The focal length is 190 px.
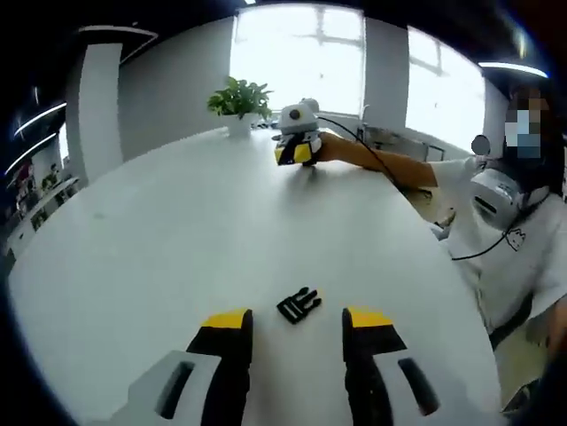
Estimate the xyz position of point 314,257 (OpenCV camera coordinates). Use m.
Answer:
(0.022, 0.032, 0.177)

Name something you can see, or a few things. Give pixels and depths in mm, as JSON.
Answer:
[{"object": "white desk", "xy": [178, 239], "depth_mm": 190}]

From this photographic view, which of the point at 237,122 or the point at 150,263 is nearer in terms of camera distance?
the point at 150,263

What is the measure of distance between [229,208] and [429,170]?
1.548 ft

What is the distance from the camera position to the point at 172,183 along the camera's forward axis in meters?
0.339

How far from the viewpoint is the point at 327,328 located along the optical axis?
0.116m

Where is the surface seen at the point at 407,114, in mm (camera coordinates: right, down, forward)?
(1556, -1464, 1845)

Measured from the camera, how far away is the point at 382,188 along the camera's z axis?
33.6 centimetres

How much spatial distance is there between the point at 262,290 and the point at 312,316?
0.146 feet

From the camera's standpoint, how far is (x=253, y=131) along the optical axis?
42.46 inches

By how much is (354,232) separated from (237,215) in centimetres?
14.8

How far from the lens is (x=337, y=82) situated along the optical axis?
1826 millimetres

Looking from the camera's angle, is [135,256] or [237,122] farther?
[237,122]

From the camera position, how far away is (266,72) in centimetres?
182.4

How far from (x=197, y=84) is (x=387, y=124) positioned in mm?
2620

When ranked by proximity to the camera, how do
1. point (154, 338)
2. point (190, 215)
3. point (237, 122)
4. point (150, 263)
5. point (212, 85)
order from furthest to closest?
point (212, 85) > point (237, 122) > point (190, 215) > point (150, 263) > point (154, 338)

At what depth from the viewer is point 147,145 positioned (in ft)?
7.116

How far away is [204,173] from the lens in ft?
1.246
